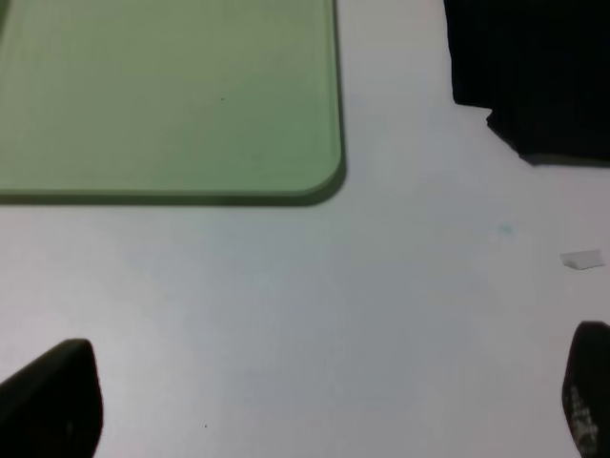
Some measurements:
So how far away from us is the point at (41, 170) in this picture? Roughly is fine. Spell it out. four hundred three millimetres
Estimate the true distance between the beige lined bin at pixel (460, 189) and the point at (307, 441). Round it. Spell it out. no beige lined bin visible
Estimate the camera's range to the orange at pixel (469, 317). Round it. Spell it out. no orange in view
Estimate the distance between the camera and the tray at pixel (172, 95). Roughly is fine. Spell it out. four hundred thirty-eight millimetres
